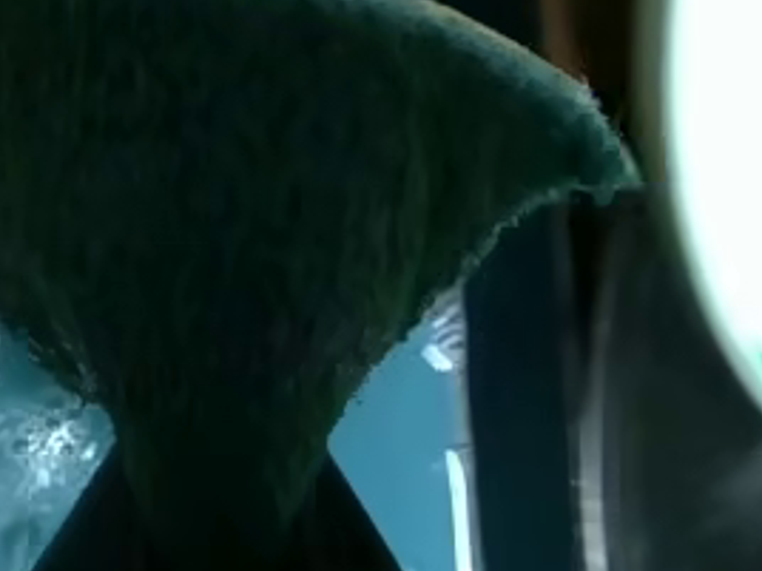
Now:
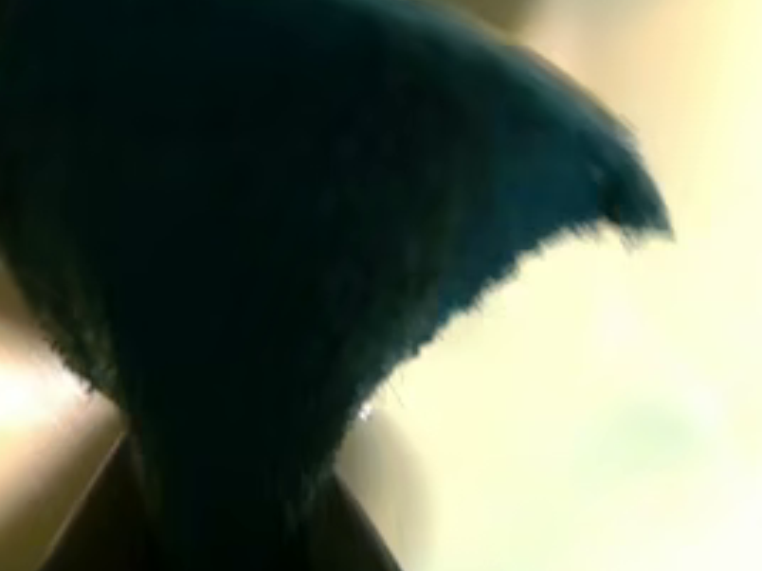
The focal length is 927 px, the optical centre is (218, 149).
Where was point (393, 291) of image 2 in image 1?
on the gripper
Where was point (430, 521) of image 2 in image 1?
out of view
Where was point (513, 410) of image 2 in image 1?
out of view
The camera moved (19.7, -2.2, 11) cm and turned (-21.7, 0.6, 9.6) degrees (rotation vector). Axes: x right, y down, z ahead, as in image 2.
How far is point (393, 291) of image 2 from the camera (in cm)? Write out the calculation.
In image 1: it moves with the camera, so can't triangulate
Estimated depth: about 7.0 cm
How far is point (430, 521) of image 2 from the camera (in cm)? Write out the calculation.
In image 1: out of view, so can't triangulate
Estimated depth: about 12.6 cm
